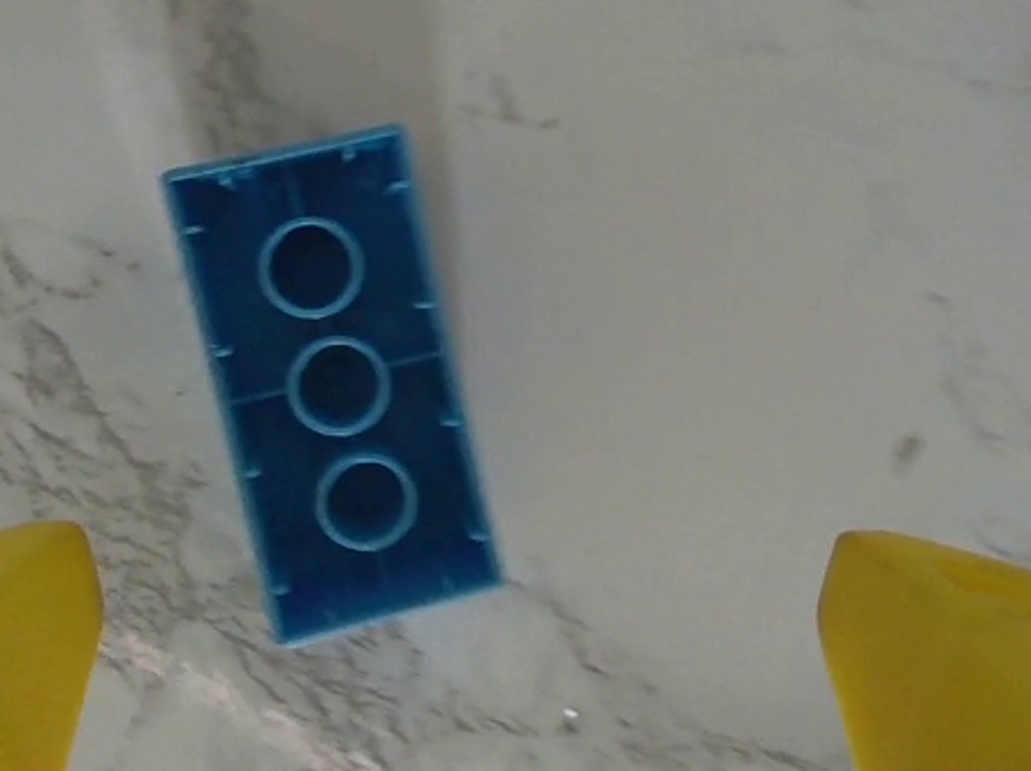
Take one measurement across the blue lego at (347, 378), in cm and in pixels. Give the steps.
Real span ~ 3.0 cm
Opposite edges: (223, 409), (448, 354)
Span in the image = sqrt((448 - 223)**2 + (409 - 354)**2) = 232 px
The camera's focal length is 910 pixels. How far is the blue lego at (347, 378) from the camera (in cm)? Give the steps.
Depth = focal length * real span / span in the image = 910 * 3.0 / 232 = 11.8 cm
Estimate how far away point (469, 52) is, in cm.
14.2
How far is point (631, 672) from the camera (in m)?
0.152
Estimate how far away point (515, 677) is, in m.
0.149
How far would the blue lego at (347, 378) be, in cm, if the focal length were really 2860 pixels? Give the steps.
Depth = focal length * real span / span in the image = 2860 * 3.0 / 232 = 37.0 cm
